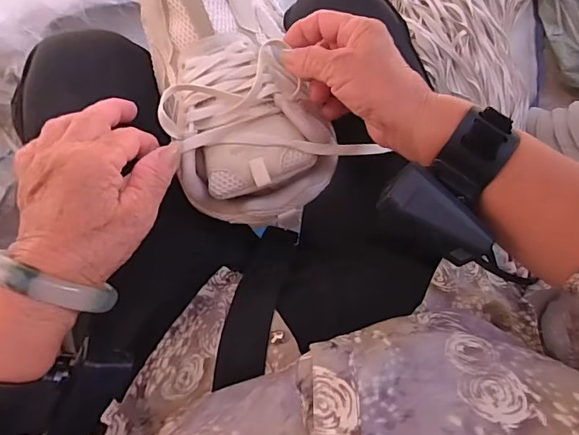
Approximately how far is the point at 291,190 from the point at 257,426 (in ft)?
0.608

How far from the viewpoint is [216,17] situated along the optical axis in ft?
1.131

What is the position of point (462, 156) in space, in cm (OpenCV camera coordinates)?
(10.6, -3.7, 25.7)

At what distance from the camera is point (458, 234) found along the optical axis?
0.834ft

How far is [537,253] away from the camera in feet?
0.845

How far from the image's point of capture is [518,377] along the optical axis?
0.212 metres

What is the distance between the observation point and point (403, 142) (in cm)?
28.2

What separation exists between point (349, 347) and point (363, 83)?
158mm

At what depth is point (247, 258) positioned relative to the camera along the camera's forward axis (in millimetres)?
390

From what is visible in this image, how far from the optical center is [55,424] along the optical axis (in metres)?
0.290

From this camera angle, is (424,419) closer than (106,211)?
Yes

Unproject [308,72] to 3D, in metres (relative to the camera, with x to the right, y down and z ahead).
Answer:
(0.016, -0.101, 0.307)

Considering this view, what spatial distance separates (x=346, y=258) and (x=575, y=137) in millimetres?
617

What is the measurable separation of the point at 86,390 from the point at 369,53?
264 mm

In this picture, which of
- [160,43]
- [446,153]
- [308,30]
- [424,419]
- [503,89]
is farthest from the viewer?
[503,89]

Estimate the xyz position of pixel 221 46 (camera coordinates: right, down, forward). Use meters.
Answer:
(-0.048, -0.130, 0.346)

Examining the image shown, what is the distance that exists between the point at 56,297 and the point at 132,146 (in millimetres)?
98

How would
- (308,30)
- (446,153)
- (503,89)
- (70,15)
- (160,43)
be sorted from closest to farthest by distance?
(446,153), (308,30), (160,43), (70,15), (503,89)

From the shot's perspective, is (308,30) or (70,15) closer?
(308,30)

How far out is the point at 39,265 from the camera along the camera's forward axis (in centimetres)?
25.8

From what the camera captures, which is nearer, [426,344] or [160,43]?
[426,344]

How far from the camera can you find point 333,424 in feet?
0.663

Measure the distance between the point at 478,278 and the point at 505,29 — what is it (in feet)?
2.044
